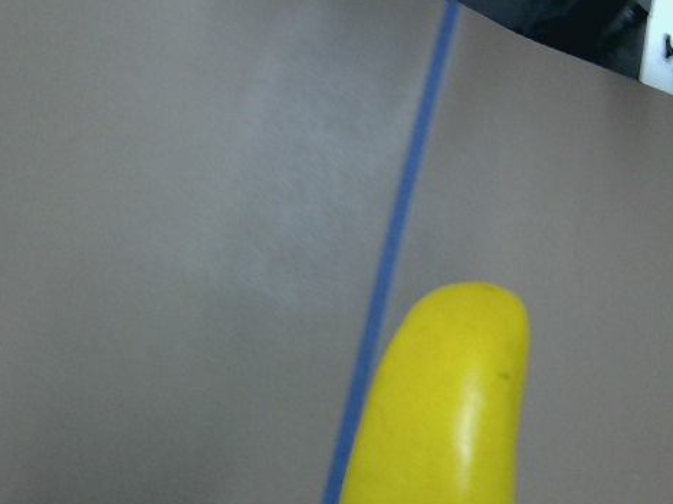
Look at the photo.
### Depth of the spot at pixel (319, 36) from the viewer?
48.7 centimeters

### What's the distance to the spot at pixel (26, 332) from the camera position?
38.8 centimeters

### Could you check if the spot at pixel (184, 435) is closer to the camera than 20 centimeters?
no

### Tell me how far it is between the spot at pixel (621, 460) and the spot at pixel (445, 361).
32.2 centimeters

### How much farther from the camera is the spot at pixel (133, 405) than the spot at pixel (445, 361)?
24.0 centimeters

### The spot at pixel (621, 460) is how far from the camera?
40.4 centimeters

### Can you tell how far the spot at pixel (81, 330) is from the camera?
39.2 centimeters

